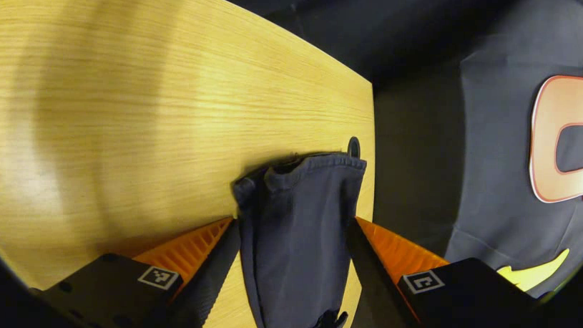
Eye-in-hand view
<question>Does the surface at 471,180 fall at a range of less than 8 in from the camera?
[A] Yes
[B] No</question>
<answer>[B] No</answer>
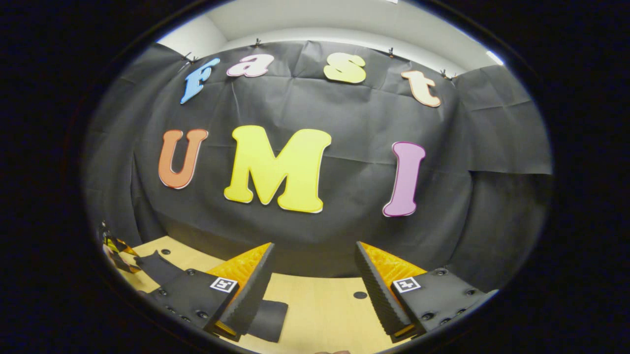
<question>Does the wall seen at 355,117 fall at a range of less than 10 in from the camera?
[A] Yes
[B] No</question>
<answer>[B] No</answer>
